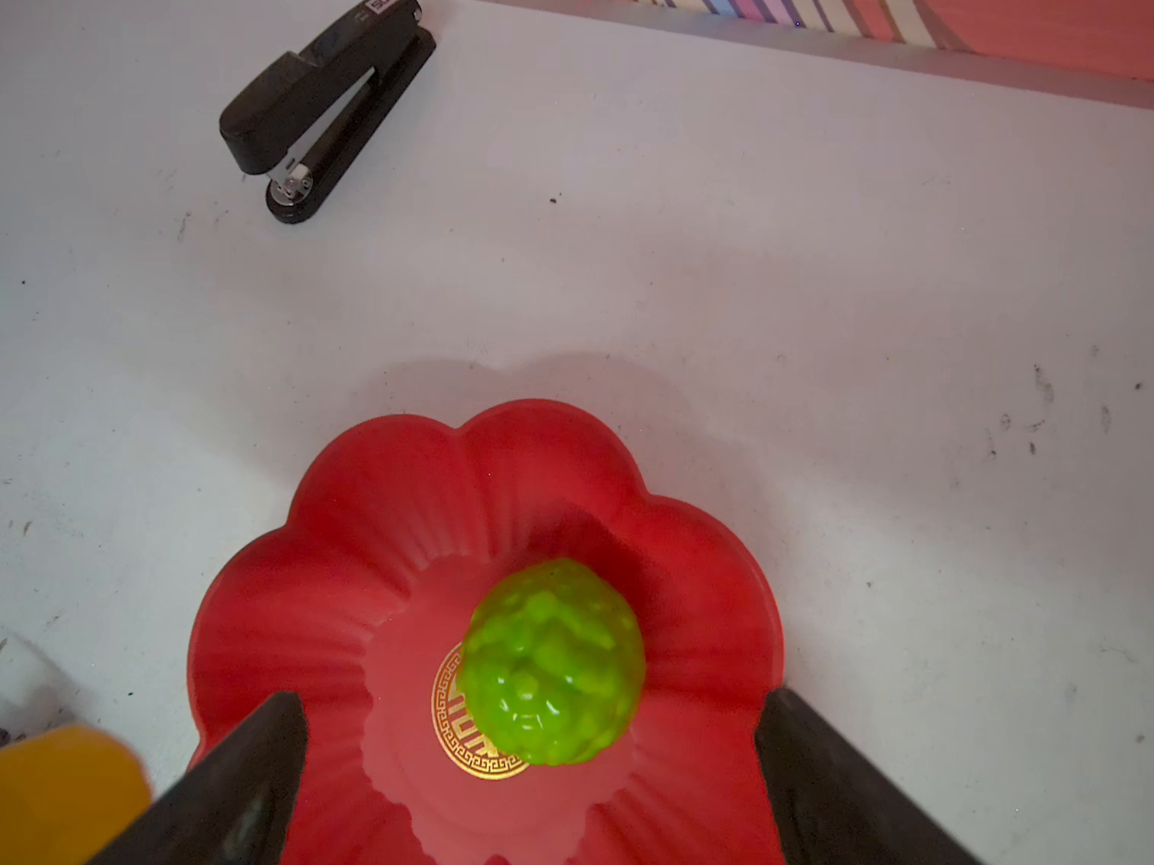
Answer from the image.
* **width across the green ball:** 6.8 centimetres.
* **estimated depth of the gold emblem:** 24.6 centimetres.
* **depth reading for the green ball:** 18.0 centimetres.
